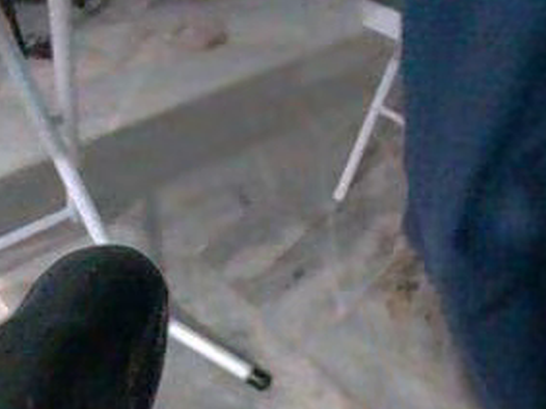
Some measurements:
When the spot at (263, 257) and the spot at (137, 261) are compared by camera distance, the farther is the spot at (263, 257).
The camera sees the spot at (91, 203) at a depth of 3.5 ft.
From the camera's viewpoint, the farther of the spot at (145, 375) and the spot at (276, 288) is the spot at (276, 288).
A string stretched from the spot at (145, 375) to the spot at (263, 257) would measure 4.0 ft.
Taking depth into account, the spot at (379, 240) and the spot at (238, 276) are 0.8 ft apart.
